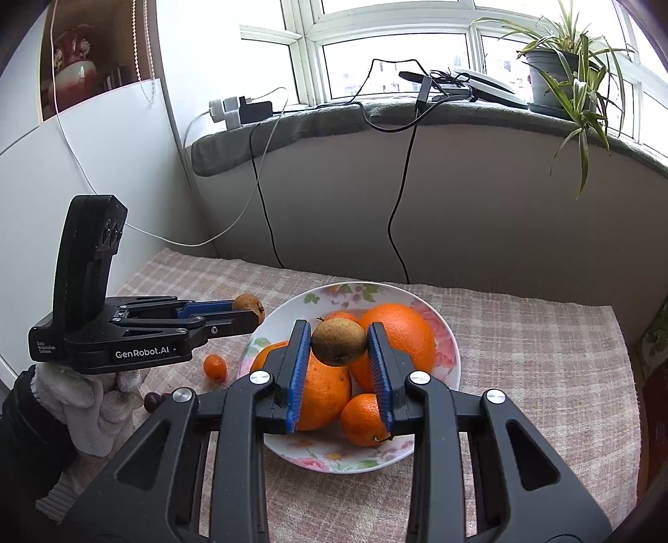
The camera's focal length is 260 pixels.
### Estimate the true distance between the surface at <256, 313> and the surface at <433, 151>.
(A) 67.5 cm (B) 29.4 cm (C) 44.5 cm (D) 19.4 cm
(B)

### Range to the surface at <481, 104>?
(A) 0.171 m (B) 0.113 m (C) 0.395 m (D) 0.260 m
(D)

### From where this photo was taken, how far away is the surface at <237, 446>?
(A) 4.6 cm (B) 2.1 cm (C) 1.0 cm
(A)

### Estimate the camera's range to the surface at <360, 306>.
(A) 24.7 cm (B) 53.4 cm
(A)

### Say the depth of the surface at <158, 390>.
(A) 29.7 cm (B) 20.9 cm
(B)

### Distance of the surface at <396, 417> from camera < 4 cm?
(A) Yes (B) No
(B)

